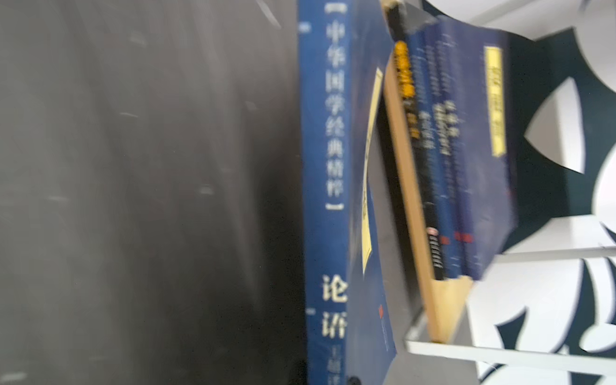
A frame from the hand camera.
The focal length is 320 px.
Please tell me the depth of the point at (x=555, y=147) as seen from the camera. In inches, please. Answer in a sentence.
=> The range from the camera to the point at (x=555, y=147) is 16.0 inches.
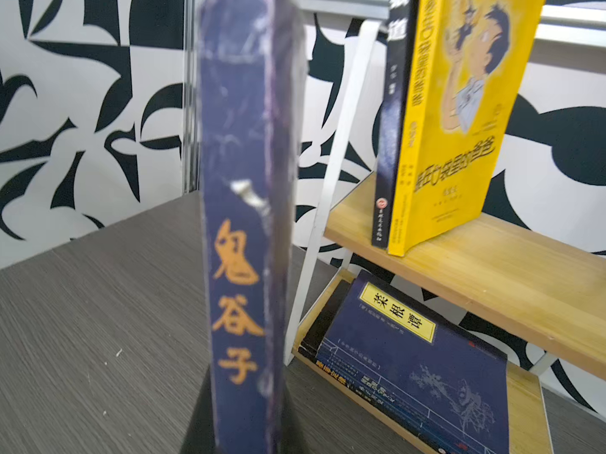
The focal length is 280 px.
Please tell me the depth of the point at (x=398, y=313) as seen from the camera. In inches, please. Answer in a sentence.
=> The range from the camera to the point at (x=398, y=313) is 15.2 inches.
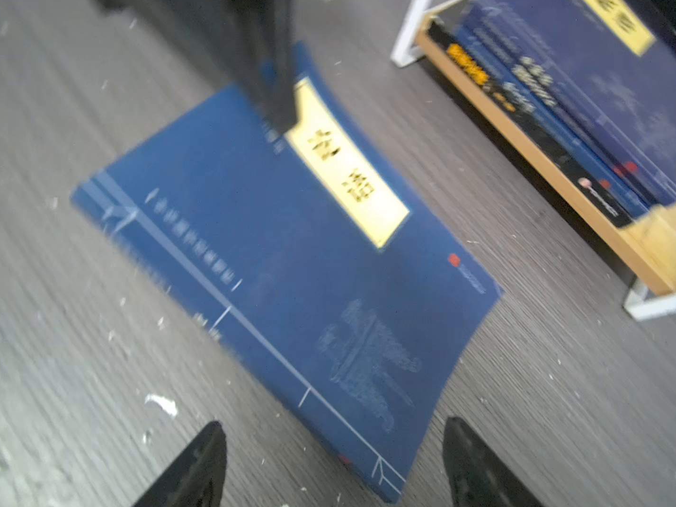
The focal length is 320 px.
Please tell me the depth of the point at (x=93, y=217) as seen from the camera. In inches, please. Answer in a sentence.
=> The range from the camera to the point at (x=93, y=217) is 4.4 inches.
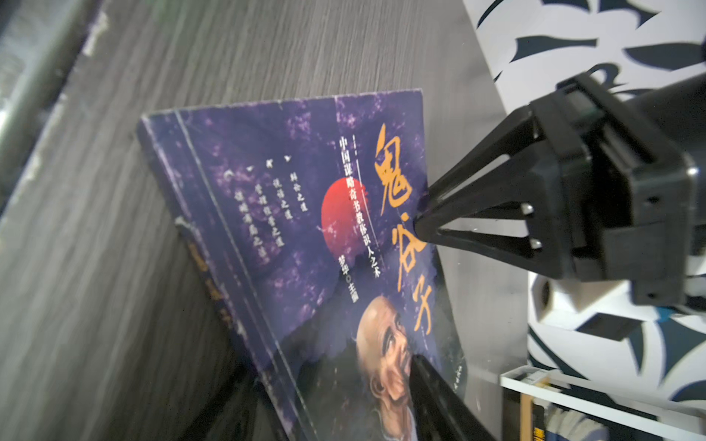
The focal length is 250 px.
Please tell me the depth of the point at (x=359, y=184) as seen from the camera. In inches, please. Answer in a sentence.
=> The range from the camera to the point at (x=359, y=184) is 4.8 inches.
